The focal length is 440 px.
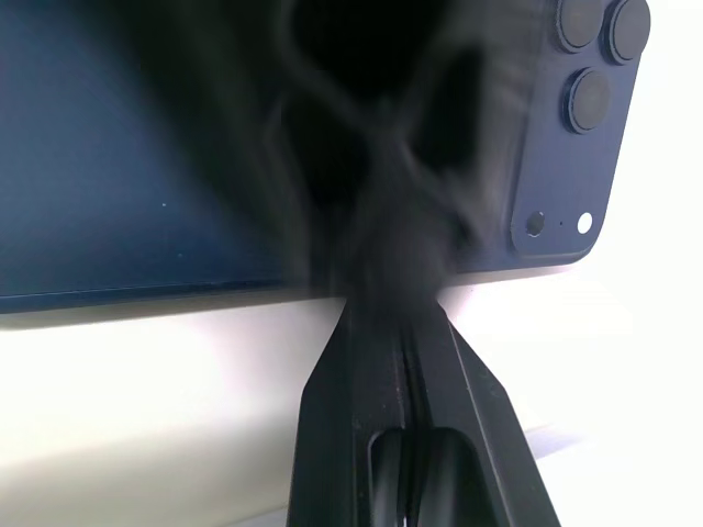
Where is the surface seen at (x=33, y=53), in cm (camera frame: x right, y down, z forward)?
(-5.3, -3.6, 7.3)

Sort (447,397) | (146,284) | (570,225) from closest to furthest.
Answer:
(447,397), (146,284), (570,225)

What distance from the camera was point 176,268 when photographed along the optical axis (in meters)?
0.087

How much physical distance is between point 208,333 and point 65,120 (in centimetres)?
5.3

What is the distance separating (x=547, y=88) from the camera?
0.115 m

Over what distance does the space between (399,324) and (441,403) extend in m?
0.016

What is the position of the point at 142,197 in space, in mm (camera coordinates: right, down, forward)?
(-39, -13, 83)

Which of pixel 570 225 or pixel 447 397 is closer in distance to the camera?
pixel 447 397

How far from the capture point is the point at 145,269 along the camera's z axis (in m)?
0.085

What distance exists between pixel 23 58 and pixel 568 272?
6.72 inches

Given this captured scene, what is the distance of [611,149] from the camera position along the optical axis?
0.139 metres

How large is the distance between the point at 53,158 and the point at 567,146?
128 millimetres

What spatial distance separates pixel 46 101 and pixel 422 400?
8.0 cm

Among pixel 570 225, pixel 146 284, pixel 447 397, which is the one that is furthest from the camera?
pixel 570 225

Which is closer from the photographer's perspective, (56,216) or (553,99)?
(56,216)

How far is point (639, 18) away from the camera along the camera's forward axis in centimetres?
13.5

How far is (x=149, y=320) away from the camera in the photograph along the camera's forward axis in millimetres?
100

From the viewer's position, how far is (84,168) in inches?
3.11

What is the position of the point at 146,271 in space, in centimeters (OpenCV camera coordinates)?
(-3.9, 0.2, 8.5)

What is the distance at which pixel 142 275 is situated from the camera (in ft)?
0.279

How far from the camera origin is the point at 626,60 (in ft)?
0.445

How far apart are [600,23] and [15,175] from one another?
152mm

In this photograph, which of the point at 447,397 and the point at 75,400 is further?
the point at 75,400
